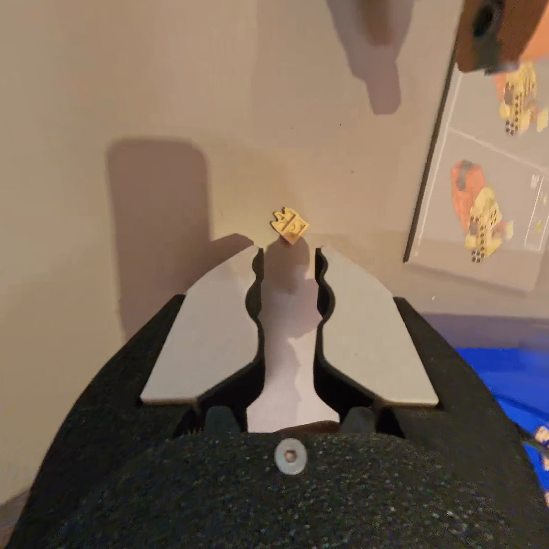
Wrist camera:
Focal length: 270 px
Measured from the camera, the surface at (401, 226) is 18.3 cm away.
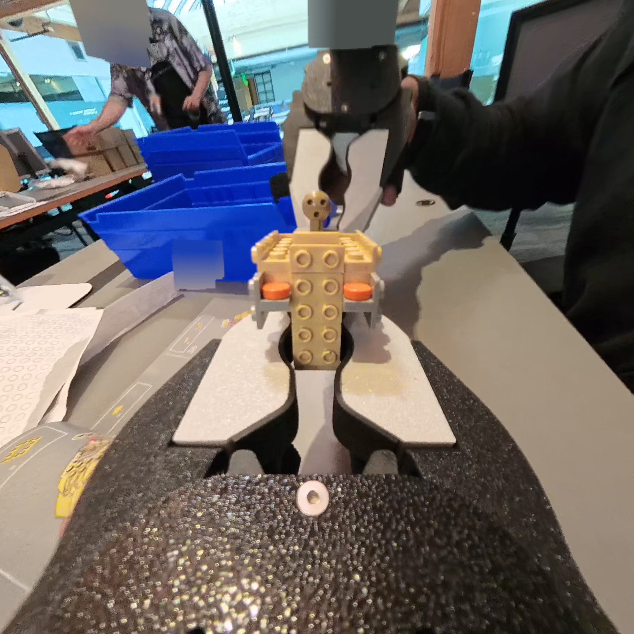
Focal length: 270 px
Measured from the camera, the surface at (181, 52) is 175.6 cm away.
